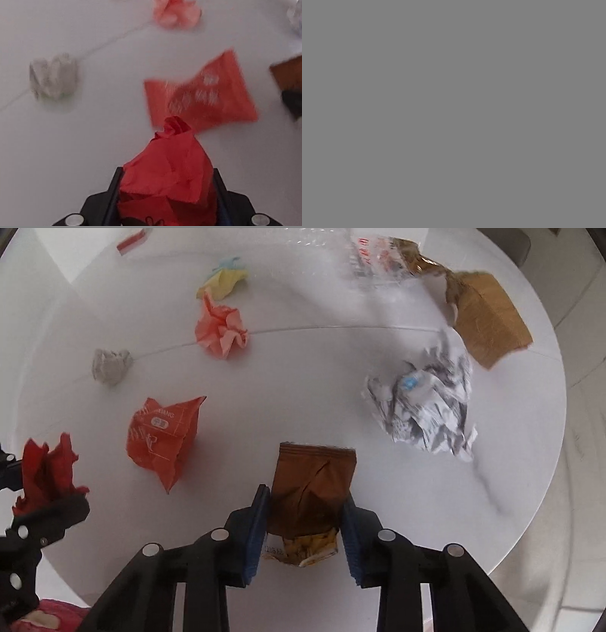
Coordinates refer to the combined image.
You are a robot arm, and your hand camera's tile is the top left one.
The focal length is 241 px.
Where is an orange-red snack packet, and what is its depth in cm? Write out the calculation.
Location: (201, 94)
Edges: (149, 119), (245, 84)
Size in pixels = √((245 - 149)² + (119 - 84)²) = 102 px
Actual size ≈ 7.0 cm
Depth = focal length × actual size / size in pixels = 241 × 7.0 / 102 = 16.5 cm
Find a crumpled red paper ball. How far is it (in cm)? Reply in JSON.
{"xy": [170, 200], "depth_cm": 8.4}
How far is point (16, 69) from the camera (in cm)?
18.0
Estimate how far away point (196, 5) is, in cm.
19.3
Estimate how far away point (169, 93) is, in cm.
15.9
